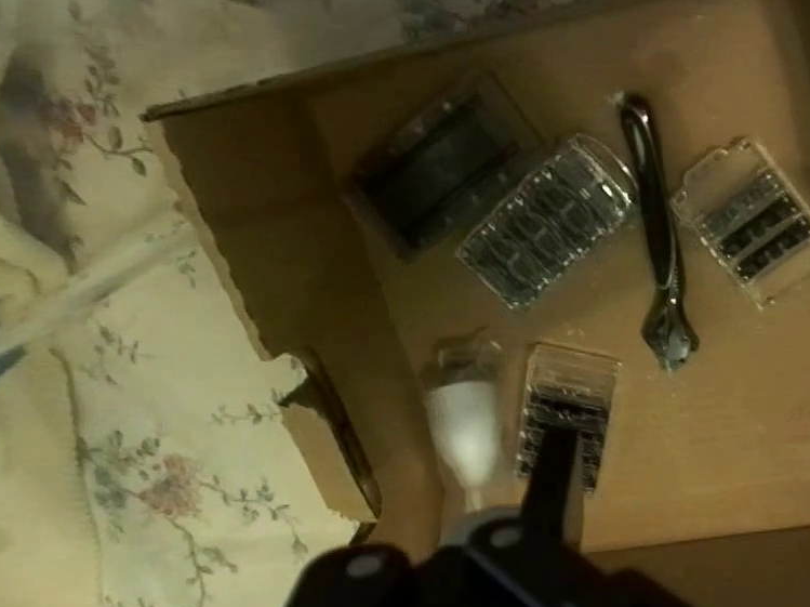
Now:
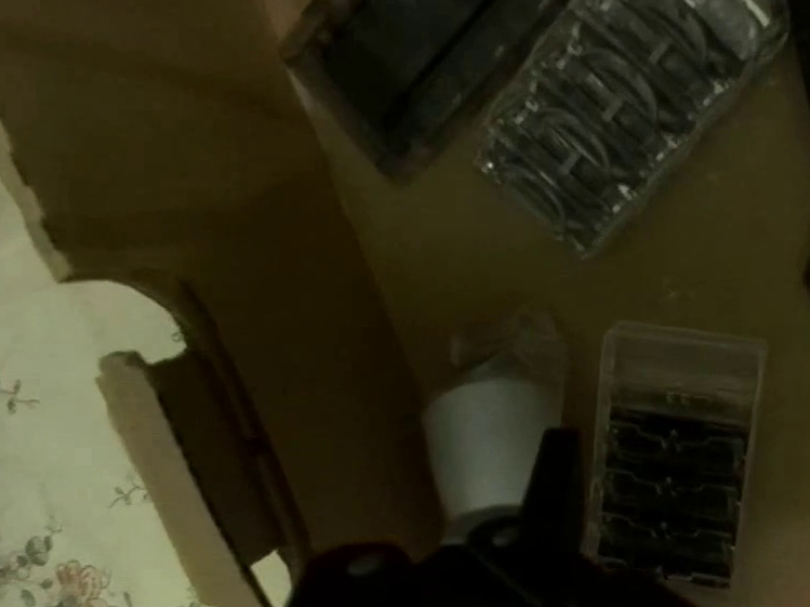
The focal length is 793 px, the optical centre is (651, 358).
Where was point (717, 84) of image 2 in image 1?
[599, 229]
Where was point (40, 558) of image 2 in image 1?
[151, 451]
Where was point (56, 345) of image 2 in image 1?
[168, 324]
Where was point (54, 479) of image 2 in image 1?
[164, 405]
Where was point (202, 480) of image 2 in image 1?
[332, 453]
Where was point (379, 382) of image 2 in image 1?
[394, 372]
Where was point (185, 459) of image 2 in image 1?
[325, 444]
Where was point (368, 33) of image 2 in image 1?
[396, 184]
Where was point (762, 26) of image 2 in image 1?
[625, 205]
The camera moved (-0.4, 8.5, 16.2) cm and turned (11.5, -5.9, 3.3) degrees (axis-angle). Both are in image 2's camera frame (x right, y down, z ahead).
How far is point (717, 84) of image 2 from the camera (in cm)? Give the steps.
Same point in image 1: (599, 229)
Lens distortion: small
Corrected for the turn = (599, 229) rotated by (-11.5, 5.9, -3.3) degrees = (678, 390)
Parallax in y = 390 - 84 = 306 px
Pixels from centre = 390 - 358 = 32 px
Depth = (focal length * move down - pixels from centre * move ahead) / parallax = (793 * 8.5 - 32 * 16.2) / 306 = (6740.5 - 518.4) / 306 = 6222.1 / 306 = 20.3 cm
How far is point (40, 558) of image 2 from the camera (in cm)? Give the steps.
Same point in image 1: (151, 451)
Lens distortion: small
Corrected for the turn = (151, 451) rotated by (-11.5, 5.9, -3.3) degrees = (249, 635)
Parallax in x = 249 - 40 = 209 px
Pixels from centre = 249 - 651 = -402 px
Depth = (focal length * move right - pixels from centre * move ahead) / parallax = (793 * (-0.4) - (-402) * 16.2) / 209 = (-317.2 - (-6512.4)) / 209 = 6195.2 / 209 = 29.6 cm
